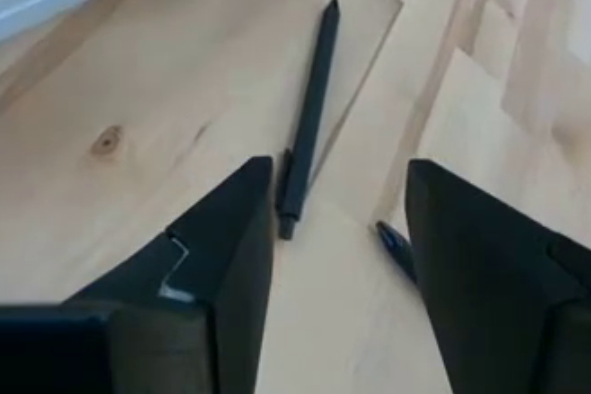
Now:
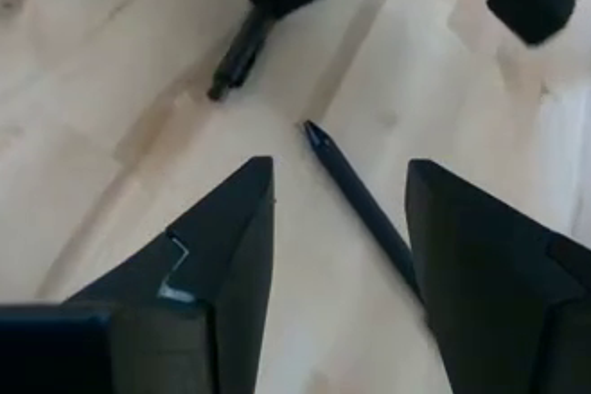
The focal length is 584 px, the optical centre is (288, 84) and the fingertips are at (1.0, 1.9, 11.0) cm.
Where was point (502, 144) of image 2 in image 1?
[569, 220]
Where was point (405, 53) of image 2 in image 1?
[464, 142]
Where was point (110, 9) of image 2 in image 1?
[195, 133]
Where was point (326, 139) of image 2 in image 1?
[397, 238]
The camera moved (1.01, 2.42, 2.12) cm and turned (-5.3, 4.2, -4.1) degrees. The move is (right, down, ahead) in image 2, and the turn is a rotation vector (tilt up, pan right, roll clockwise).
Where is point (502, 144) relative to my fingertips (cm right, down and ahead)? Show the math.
Same point in image 1: (569, 220)
Lens distortion: small
Without the rotation = (569, 220) rotated by (5.3, -4.2, 4.1) degrees = (506, 178)
Disparity in y = 178 - 144 = 34 px
Pixels from centre = 178 - 84 = 94 px
Depth = (focal length * move down - pixels from centre * move ahead) / disparity = (584 * 2.42 - 94 * 2.12) / 34 = (1413.28 - 199.28) / 34 = 1214 / 34 = 35.7 cm
Right of the camera = (x - centre x) * depth / focal length = (502 - 288) * 35.7 / 584 = 13.1 cm
Down from the camera = (y - centre y) * depth / focal length = (144 - 84) * 35.7 / 584 = 3.7 cm
Offset = (right, down, depth) - fingertips = (13.1, 3.7, 35.7) - (1.0, 1.9, 11.0) = (12.1, 1.8, 24.7) cm
Would the fingertips close on that exact spot? no
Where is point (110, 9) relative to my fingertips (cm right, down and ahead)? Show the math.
Same point in image 1: (195, 133)
Lens distortion: small
Without the rotation = (195, 133) rotated by (5.3, -4.2, 4.1) degrees = (149, 71)
Disparity in y = 71 - 9 = 62 px
Pixels from centre = 71 - 84 = -13 px
Depth = (focal length * move down - pixels from centre * move ahead) / disparity = (584 * 2.42 - (-13) * 2.12) / 62 = (1413.28 - (-27.56)) / 62 = 1440.84 / 62 = 23.2 cm
Right of the camera = (x - centre x) * depth / focal length = (110 - 288) * 23.2 / 584 = -7.1 cm
Down from the camera = (y - centre y) * depth / focal length = (9 - 84) * 23.2 / 584 = -3.0 cm
Offset = (right, down, depth) - fingertips = (-7.1, -3.0, 23.2) - (1.0, 1.9, 11.0) = (-8.1, -4.9, 12.2) cm
Would the fingertips close on that exact spot? no
